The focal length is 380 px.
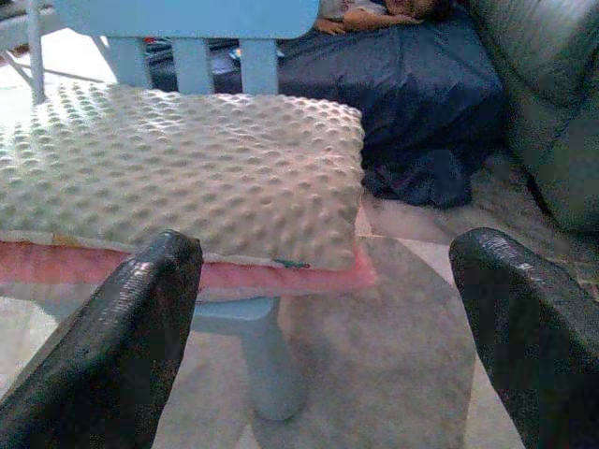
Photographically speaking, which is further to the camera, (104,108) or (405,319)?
(405,319)

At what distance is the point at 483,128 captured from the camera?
2.854ft

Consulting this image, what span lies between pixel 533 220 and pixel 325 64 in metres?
0.597

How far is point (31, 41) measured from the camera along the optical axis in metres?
0.691

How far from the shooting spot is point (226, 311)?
0.378 m

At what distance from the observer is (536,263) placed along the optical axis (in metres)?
0.074

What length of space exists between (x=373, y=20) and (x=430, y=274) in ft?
2.305

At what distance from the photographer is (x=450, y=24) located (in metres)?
1.016

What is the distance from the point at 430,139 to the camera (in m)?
0.883

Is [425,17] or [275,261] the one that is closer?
[275,261]

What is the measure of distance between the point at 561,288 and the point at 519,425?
2.9 cm

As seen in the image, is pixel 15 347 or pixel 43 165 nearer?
pixel 43 165

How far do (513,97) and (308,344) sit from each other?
2.281ft

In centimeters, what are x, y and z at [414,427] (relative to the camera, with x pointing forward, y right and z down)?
(57.3, 17.1, 31.1)

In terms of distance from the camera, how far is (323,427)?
0.577 meters

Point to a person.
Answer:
[374, 12]

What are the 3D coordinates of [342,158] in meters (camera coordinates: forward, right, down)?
(0.365, 0.039, -0.062)

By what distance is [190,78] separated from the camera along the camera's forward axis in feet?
1.636
